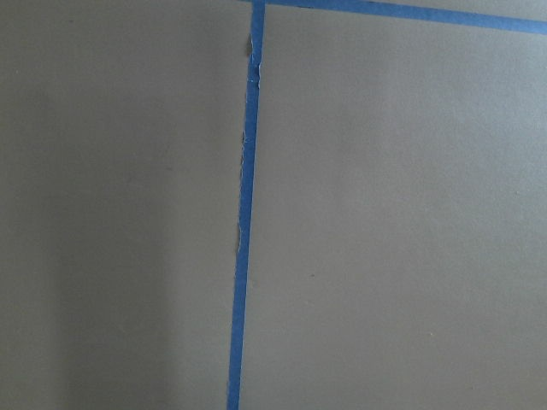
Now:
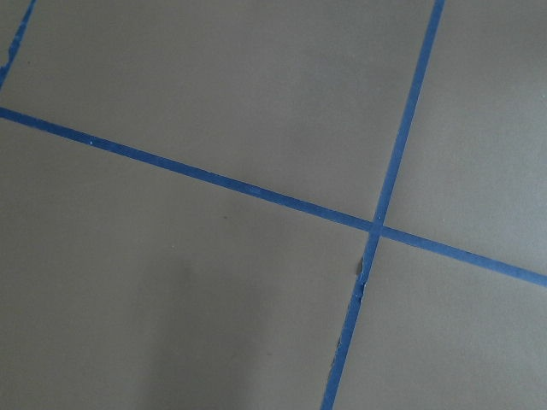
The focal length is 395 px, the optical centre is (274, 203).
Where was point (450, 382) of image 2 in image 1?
[371, 151]
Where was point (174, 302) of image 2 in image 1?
[42, 138]
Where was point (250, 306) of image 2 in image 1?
[133, 121]
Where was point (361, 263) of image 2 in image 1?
[249, 42]
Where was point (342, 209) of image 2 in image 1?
out of view
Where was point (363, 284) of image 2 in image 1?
[257, 66]
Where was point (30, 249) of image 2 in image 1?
out of view
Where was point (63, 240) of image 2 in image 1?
out of view
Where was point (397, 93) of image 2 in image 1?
out of view
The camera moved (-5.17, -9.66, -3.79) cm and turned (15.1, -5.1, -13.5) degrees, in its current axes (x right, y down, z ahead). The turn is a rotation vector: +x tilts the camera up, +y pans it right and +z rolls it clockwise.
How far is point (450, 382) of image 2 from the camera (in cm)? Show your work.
Match in image 1: (371, 151)
Lens distortion: small
Without the rotation = (371, 151) rotated by (-15.1, 5.1, 13.5) degrees = (407, 284)
Parallax in y = 284 − 382 = -98 px
Pixels from centre = 284 − 203 = 81 px
Depth = (focal length × move down − pixels from centre × move ahead) ÷ parallax = (395 × (-9.66) − 81 × (-3.79)) ÷ (-98) = (-3815.7 − (-306.99)) ÷ (-98) = -3508.71 ÷ (-98) = 35.8 cm
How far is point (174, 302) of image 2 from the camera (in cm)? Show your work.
Match in image 1: (42, 138)
Lens distortion: small
Without the rotation = (42, 138) rotated by (-15.1, 5.1, 13.5) degrees = (100, 198)
Parallax in y = 198 − 302 = -104 px
Pixels from centre = 198 − 203 = -5 px
Depth = (focal length × move down − pixels from centre × move ahead) ÷ parallax = (395 × (-9.66) − (-5) × (-3.79)) ÷ (-104) = (-3815.7 − 18.95) ÷ (-104) = -3834.65 ÷ (-104) = 36.9 cm
